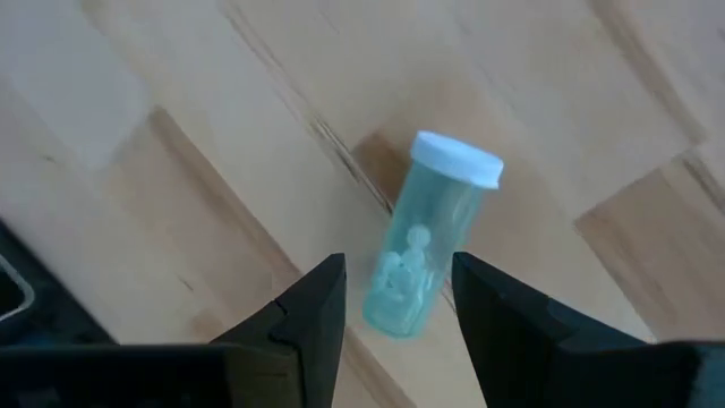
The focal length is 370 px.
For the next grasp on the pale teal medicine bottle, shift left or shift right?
right
